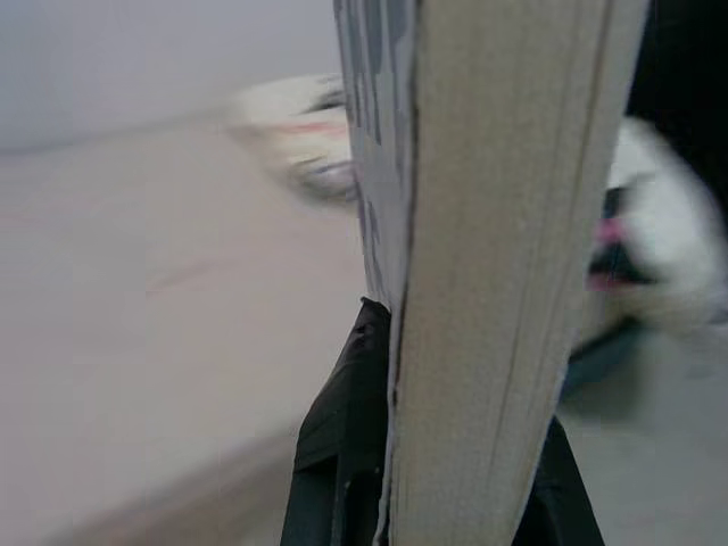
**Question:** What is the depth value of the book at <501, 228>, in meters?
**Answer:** 0.055 meters or so.

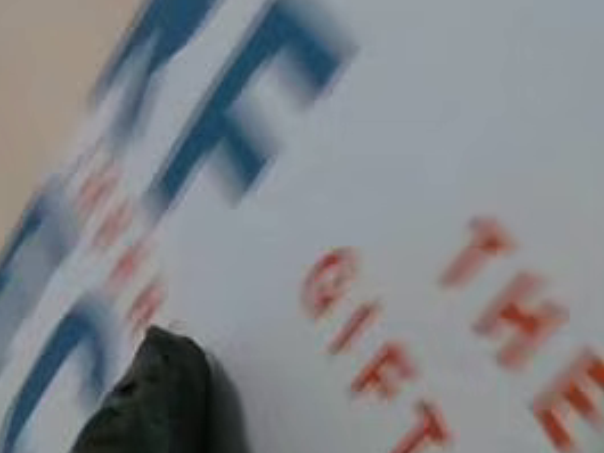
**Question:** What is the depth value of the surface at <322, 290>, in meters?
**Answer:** 0.096 meters or so.

